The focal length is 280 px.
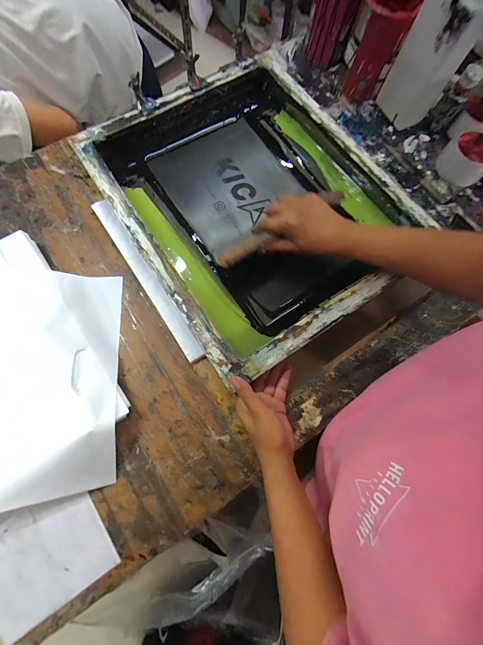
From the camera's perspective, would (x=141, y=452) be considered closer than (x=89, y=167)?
Yes

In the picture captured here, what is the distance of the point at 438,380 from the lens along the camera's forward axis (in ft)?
0.957

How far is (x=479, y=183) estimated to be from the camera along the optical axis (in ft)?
1.918

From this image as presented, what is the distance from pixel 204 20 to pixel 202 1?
93mm

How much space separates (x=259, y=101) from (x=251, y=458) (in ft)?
2.359

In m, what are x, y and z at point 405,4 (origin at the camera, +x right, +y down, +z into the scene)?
(0.281, -0.544, 0.486)

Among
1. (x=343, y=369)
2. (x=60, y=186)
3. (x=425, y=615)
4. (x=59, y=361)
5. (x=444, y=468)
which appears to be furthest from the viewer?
(x=60, y=186)

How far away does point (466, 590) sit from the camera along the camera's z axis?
159 mm

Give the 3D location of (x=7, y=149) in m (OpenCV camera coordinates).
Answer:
(-0.483, -0.356, 0.586)

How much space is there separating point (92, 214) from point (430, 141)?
0.706 metres

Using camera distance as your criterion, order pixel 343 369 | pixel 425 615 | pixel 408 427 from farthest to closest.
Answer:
pixel 343 369 → pixel 408 427 → pixel 425 615

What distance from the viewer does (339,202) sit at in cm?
53.6

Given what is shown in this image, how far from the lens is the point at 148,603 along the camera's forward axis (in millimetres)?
478

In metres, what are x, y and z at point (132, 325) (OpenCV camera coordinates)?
(-0.188, 0.005, 0.490)

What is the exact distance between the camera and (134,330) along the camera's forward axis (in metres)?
0.488

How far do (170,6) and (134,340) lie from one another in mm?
2479

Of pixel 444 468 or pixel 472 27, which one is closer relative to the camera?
pixel 444 468

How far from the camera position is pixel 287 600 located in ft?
1.041

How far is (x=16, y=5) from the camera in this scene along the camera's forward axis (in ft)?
1.766

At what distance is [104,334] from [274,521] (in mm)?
370

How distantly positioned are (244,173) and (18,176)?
0.449 metres

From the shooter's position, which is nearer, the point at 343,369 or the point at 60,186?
the point at 343,369

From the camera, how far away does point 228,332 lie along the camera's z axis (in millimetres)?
489
